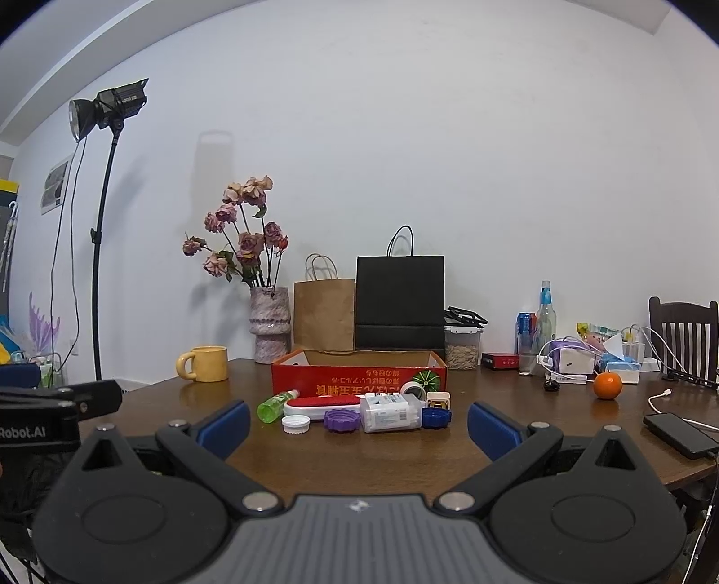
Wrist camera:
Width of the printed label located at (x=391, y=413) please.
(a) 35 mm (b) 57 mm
b
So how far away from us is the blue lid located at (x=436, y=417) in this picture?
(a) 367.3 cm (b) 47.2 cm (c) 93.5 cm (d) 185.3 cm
b
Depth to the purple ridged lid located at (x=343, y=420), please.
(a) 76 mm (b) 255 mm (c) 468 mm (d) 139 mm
c
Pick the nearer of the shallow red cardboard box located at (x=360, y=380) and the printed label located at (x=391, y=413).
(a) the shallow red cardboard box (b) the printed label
b
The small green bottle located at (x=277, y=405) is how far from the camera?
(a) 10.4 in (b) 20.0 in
b
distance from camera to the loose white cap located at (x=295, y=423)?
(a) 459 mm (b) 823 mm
a
